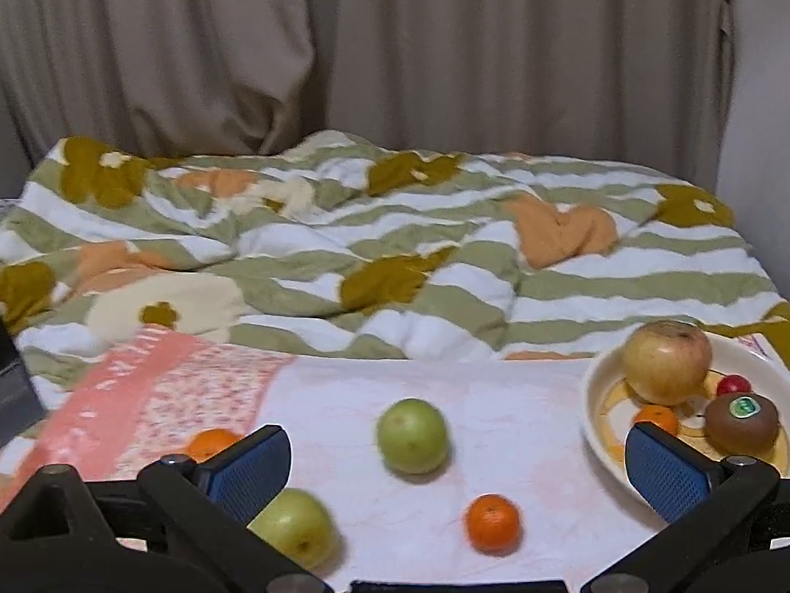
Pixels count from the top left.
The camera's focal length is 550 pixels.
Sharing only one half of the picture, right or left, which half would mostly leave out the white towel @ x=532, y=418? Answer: Left.
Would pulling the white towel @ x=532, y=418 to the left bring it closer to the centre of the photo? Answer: Yes.
